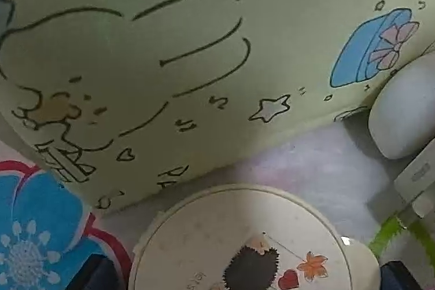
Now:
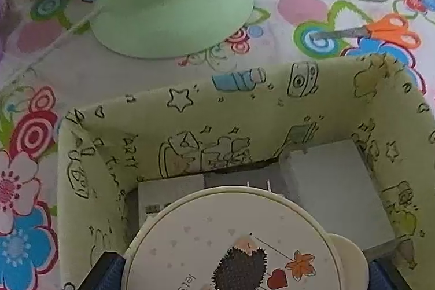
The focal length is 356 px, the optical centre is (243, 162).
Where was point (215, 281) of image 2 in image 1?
moved
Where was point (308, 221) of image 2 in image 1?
moved
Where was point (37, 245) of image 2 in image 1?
out of view
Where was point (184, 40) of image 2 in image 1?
out of view
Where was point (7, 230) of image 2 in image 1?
out of view
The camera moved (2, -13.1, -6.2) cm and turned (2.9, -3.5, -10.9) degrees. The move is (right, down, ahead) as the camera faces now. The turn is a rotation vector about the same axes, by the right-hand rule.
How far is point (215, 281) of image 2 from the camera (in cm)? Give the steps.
In image 1: it moved, so can't triangulate
Estimated depth ≈ 10.7 cm
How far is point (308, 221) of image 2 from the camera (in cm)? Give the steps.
In image 1: it moved, so can't triangulate
Estimated depth ≈ 11.5 cm
